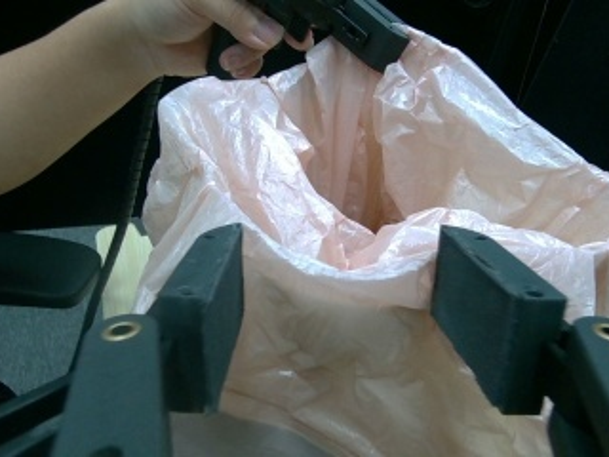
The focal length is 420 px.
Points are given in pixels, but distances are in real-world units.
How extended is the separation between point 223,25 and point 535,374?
0.828ft

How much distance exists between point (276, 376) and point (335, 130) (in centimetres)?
15.9

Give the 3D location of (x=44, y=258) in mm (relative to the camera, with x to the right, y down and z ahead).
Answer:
(-280, 32, 442)

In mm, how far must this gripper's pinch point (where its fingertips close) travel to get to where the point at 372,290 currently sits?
14

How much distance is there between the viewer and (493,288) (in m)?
0.08

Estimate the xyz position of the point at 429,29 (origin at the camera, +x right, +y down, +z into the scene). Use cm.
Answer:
(46.2, -73.7, 152.5)

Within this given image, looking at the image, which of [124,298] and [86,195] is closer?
[124,298]

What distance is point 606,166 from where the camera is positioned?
150.4 cm

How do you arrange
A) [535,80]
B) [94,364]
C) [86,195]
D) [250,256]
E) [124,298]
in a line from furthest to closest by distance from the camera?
[535,80], [86,195], [124,298], [250,256], [94,364]

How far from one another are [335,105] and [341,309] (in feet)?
0.53

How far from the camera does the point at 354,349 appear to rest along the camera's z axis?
4.72 inches

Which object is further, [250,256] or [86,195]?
[86,195]

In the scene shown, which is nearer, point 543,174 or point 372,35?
point 543,174

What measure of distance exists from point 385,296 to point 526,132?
144mm

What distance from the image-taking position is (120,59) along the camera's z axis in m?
0.30

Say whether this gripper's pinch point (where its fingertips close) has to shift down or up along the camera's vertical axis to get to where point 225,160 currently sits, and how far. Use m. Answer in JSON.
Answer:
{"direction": "up", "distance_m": 0.035}

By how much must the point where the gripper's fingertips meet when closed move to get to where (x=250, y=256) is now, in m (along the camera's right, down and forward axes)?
(-0.024, 0.002, 0.008)

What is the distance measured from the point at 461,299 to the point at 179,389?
0.06 meters

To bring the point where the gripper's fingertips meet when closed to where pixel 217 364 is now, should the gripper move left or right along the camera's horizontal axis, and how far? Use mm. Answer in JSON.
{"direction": "left", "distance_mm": 26}

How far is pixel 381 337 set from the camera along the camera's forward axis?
0.12 meters

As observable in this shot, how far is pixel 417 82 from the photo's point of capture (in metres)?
0.22

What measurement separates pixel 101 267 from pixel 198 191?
37.6cm

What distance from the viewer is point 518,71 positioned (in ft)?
5.02

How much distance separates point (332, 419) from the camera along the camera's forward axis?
133 mm

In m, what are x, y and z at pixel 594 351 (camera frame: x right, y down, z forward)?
(0.044, 0.019, 0.063)

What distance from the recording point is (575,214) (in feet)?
0.60

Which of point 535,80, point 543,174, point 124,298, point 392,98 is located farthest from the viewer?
point 535,80
